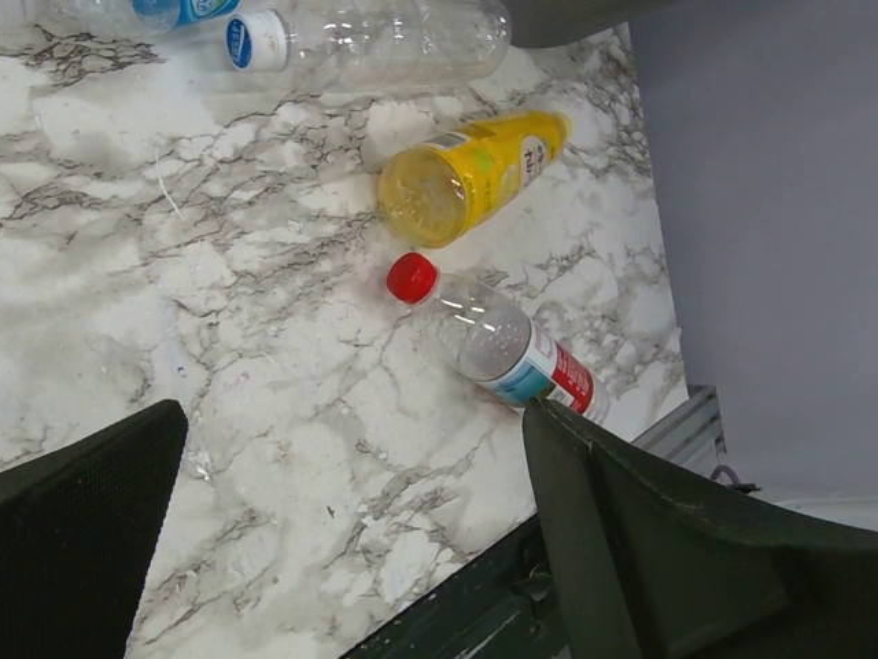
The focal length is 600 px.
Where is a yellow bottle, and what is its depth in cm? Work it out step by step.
Location: (450, 179)
Opposite edges: (457, 128), (497, 208)
Apparent span = sqrt((497 - 457)**2 + (208 - 128)**2) = 89 px
Real span ~ 5.9 cm
Depth = focal length * real span / apparent span = 600 * 5.9 / 89 = 39.8 cm
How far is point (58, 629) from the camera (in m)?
0.09
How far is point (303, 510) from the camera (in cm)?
37.2
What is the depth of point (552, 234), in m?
0.55
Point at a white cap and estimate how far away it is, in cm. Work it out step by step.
Location: (257, 30)
Opposite edges: (227, 40), (287, 40)
Apparent span = 287 - 227 = 60 px
Real span ~ 3.3 cm
Depth = focal length * real span / apparent span = 600 * 3.3 / 60 = 33.0 cm
